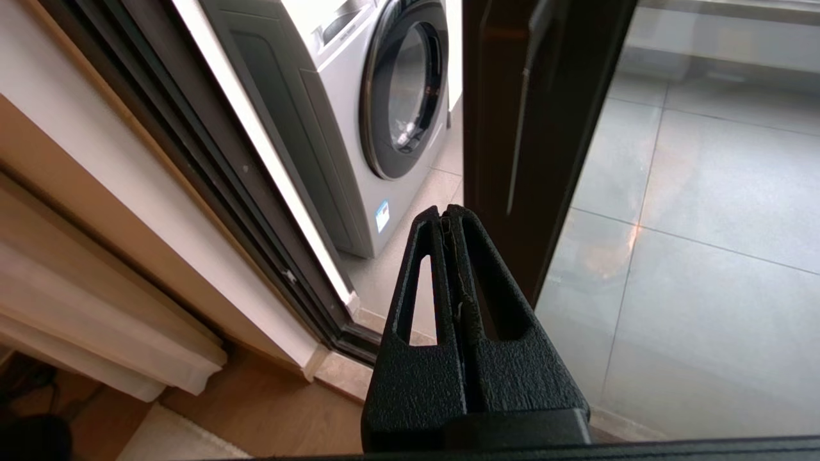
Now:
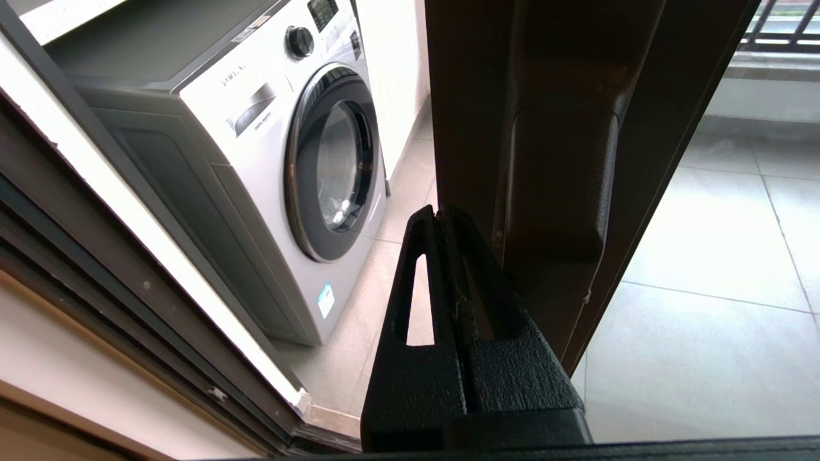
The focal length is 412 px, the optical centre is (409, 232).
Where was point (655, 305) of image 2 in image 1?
[702, 261]
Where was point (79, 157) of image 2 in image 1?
[205, 45]
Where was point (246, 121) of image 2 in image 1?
[333, 32]
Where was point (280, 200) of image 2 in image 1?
[355, 113]
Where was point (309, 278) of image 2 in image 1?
[371, 192]
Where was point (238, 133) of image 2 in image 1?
[325, 42]
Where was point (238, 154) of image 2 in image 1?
[324, 63]
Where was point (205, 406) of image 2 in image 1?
[280, 284]
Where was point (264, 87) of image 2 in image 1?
[350, 1]
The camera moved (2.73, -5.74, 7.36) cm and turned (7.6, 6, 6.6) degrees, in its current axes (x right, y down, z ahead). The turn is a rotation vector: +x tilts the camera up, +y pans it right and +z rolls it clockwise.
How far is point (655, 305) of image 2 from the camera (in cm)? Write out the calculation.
Match in image 1: (702, 261)
Lens distortion: small
Corrected for the turn = (702, 261) rotated by (-7.6, -6, -6.6) degrees = (649, 283)
Parallax in y = 283 - 305 = -22 px
Pixels from centre = 283 - 232 = 51 px
Depth = (focal length × move down - pixels from centre × move ahead) / parallax = (412 × (-5.74) - 51 × 7.36) / (-22) = (-2364.88 - 375.36) / (-22) = -2740.24 / (-22) = 124.6 cm
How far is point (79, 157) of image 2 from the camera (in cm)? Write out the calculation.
Match in image 1: (205, 45)
Lens distortion: small
Corrected for the turn = (205, 45) rotated by (-7.6, -6, -6.6) degrees = (142, 125)
Parallax in x = 142 - 79 = 63 px
Pixels from centre = 142 - 409 = -267 px
Depth = (focal length × move right - pixels from centre × move ahead) / parallax = (412 × 2.73 - (-267) × 7.36) / 63 = (1124.76 - (-1965.12)) / 63 = 3089.88 / 63 = 49.0 cm
